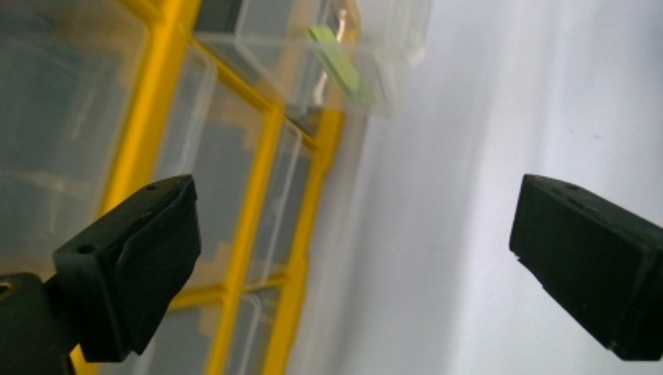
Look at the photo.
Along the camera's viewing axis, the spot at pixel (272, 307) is 291 mm out.
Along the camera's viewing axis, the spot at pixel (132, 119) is 134 mm out.
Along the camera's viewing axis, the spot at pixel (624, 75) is 274 mm out.
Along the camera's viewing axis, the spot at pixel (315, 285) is 321 mm out.
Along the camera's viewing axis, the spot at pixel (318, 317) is 316 mm out.
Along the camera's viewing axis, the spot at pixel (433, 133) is 312 mm out.
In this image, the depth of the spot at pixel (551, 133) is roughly 283 mm.
